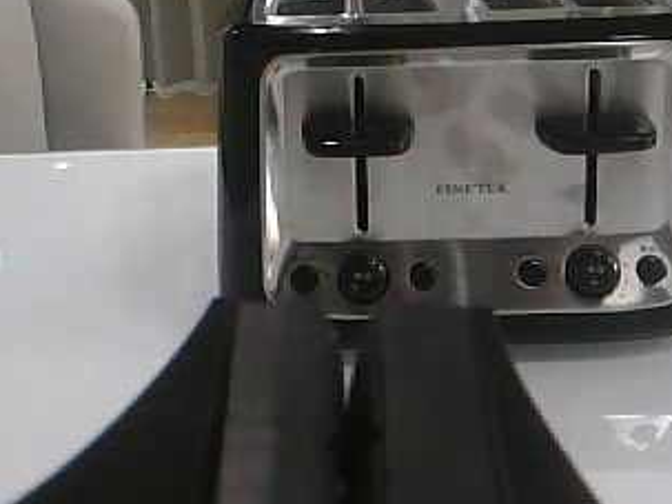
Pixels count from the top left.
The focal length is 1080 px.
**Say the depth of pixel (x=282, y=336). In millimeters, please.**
approximately 111 mm

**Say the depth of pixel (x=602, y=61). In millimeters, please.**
approximately 510 mm

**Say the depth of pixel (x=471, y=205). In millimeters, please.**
approximately 542 mm

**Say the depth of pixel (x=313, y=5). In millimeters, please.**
approximately 595 mm

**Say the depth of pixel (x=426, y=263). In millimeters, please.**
approximately 550 mm

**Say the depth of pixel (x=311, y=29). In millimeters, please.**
approximately 518 mm

